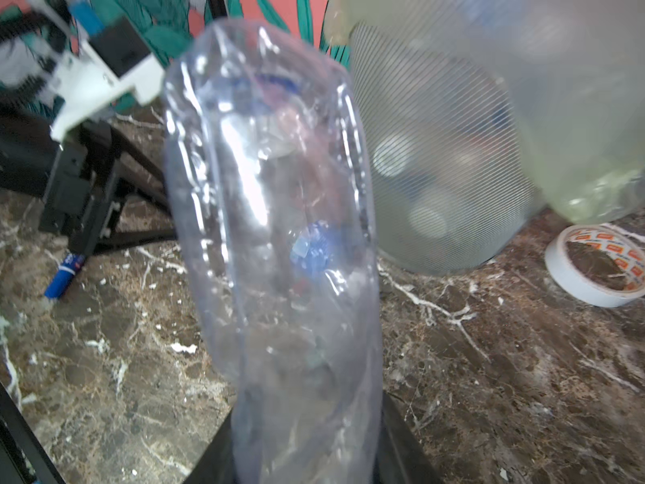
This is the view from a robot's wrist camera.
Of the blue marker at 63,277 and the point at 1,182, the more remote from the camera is the blue marker at 63,277.
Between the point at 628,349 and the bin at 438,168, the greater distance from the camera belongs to the point at 628,349.
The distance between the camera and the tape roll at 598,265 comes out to 34.2cm.
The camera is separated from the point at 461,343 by 29.4cm.
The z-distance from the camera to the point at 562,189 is 17.0cm.
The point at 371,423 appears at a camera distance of 7.1cm.
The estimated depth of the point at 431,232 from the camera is 27.3cm.
